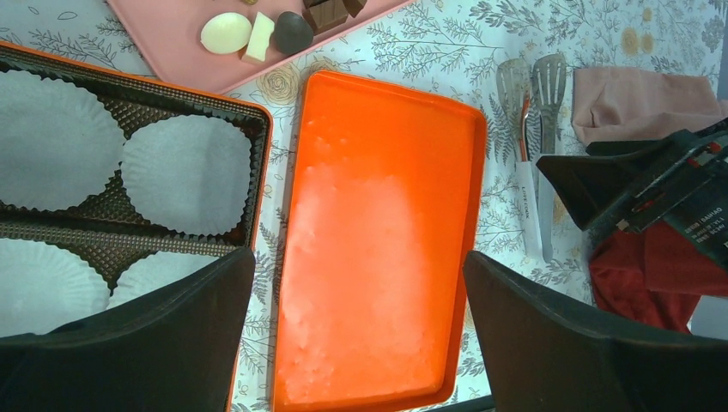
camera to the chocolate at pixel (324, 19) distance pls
Approx. 31.4 centimetres.
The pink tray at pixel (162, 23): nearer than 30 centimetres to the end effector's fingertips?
Yes.
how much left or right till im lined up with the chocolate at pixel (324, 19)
Left: 3.3 centimetres.
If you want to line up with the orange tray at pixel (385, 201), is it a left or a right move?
Right.
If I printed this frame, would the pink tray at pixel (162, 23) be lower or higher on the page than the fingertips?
Higher.
